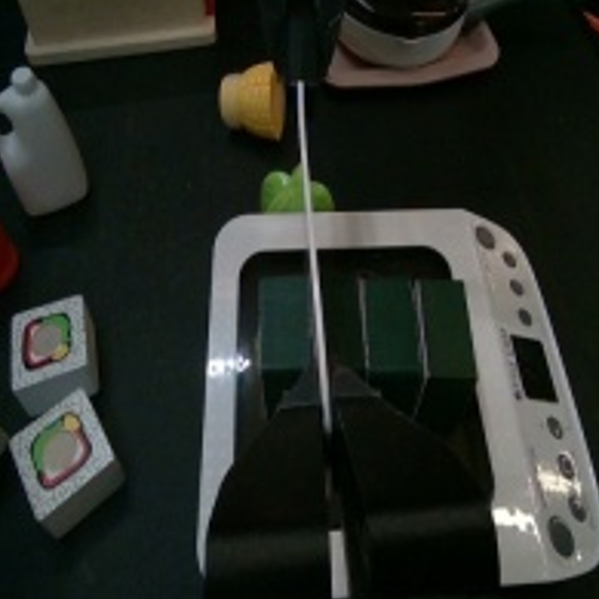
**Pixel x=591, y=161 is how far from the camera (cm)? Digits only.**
32.3

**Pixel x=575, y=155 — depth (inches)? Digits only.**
12.8

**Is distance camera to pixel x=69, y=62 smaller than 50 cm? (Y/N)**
Y

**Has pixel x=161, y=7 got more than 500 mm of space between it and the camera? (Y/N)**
N

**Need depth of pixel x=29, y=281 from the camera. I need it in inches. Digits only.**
10.9

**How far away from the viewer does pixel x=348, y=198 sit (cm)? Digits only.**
30.9

